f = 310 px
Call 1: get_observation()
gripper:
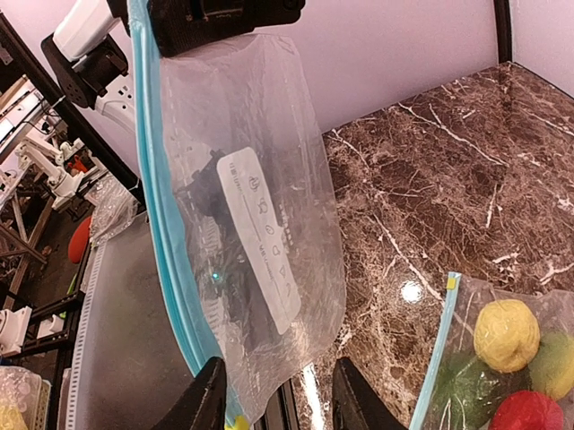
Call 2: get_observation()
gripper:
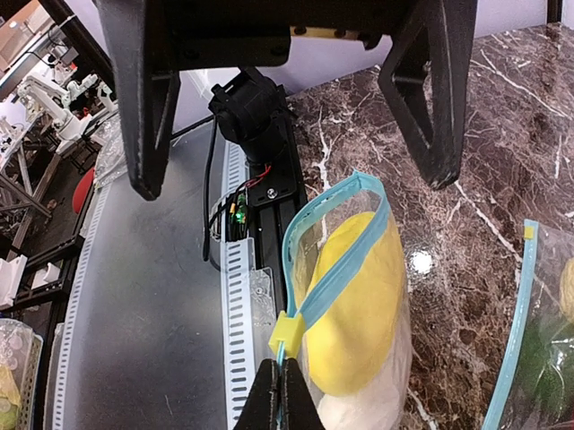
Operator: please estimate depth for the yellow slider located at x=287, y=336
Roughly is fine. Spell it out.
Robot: Ten centimetres.
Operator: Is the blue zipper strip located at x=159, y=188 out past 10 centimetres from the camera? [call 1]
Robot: Nope.
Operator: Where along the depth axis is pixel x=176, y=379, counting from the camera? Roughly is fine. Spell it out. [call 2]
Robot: Thirty-three centimetres.
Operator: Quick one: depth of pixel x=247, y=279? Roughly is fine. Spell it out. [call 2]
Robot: Thirty-seven centimetres.
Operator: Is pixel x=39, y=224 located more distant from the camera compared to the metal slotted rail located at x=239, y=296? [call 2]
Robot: Yep.
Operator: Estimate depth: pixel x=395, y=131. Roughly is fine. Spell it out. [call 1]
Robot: Fifty-six centimetres.
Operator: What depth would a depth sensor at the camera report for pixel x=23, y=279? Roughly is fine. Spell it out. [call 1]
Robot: Two hundred forty-eight centimetres.
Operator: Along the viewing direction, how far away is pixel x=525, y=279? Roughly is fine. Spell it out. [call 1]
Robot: Twenty-nine centimetres.
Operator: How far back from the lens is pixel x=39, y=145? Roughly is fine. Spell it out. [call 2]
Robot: Two hundred eighty-seven centimetres.
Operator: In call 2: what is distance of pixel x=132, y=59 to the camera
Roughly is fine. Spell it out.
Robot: Seven centimetres.
